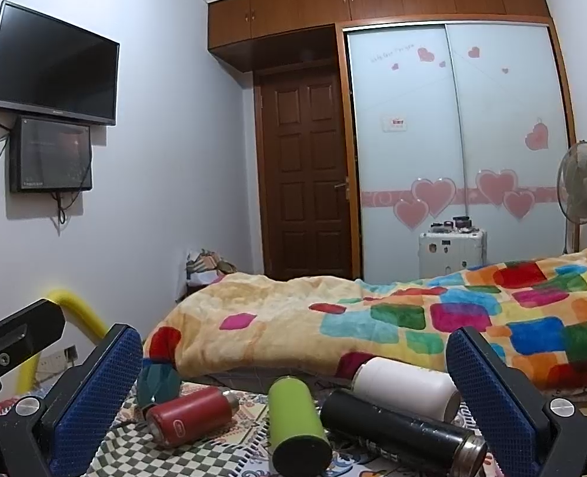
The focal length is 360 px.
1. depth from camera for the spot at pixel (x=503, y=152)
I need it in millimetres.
The depth is 1991 millimetres.
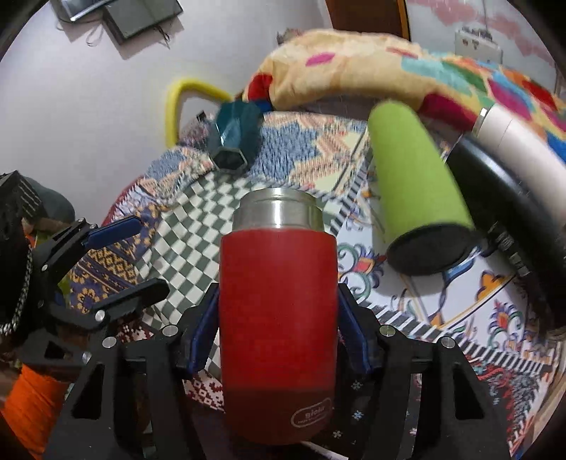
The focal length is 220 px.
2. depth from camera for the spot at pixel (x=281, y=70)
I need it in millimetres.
The depth is 535 millimetres.
